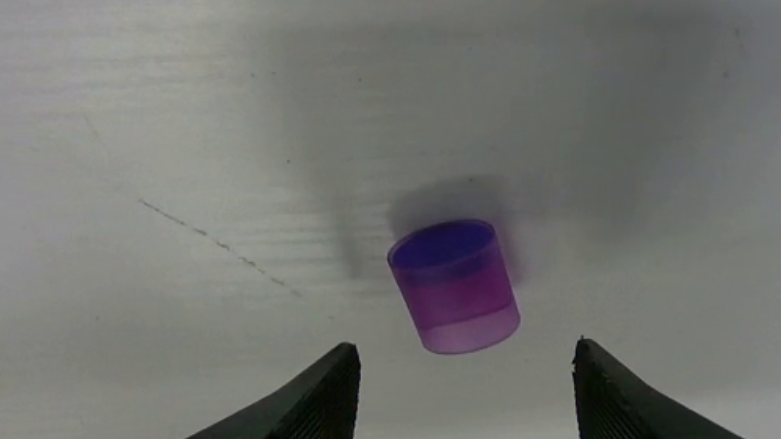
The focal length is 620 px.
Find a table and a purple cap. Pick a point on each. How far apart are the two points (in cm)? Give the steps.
Table: at (742, 85), depth ≈ 13.2 cm
Purple cap: at (455, 286), depth ≈ 14.3 cm
Gap in the image plane ≈ 7.6 cm
Depth gap = 14.3 − 13.2 = 1.1 cm
Straight-line distance = √(gap in the image plane² + depth gap²) = √(7.6² + 1.1²) = 7.7 cm
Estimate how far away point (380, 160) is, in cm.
13.4
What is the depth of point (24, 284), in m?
0.15
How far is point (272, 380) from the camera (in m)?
0.18
